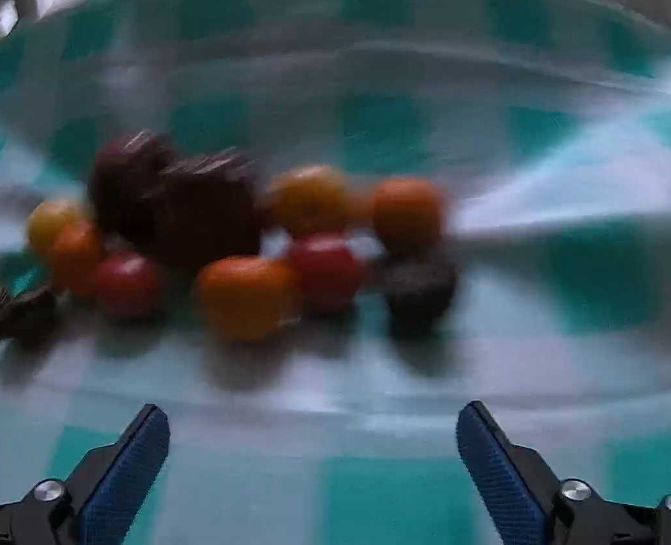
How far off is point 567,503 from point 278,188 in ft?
0.569

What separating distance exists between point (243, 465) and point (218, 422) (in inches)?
0.82

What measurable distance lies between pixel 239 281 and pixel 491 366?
0.111m

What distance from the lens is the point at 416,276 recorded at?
0.537ft

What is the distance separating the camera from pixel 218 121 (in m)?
0.239

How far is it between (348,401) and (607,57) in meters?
0.329

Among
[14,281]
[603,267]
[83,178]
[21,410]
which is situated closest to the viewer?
[21,410]

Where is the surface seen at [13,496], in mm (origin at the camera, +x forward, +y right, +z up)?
(105, -135, -92)

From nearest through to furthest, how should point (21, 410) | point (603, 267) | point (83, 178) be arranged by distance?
point (21, 410) → point (603, 267) → point (83, 178)

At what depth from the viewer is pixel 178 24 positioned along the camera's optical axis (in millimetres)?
235

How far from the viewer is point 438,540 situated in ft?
0.349

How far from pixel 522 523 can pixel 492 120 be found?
23.7 centimetres

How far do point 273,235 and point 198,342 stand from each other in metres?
0.064

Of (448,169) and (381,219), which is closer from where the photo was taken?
(381,219)

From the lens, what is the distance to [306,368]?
0.160m

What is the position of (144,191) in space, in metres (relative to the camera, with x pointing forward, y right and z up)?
(0.184, -0.097, 0.043)

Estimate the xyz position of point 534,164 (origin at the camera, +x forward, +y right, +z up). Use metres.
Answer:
(0.219, 0.123, 0.068)

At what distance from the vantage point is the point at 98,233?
0.607 ft

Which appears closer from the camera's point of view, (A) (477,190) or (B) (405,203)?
(B) (405,203)

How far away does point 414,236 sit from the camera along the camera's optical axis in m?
0.182

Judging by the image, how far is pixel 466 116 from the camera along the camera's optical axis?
0.235 m

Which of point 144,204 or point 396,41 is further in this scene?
point 396,41

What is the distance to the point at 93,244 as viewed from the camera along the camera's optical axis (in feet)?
0.580
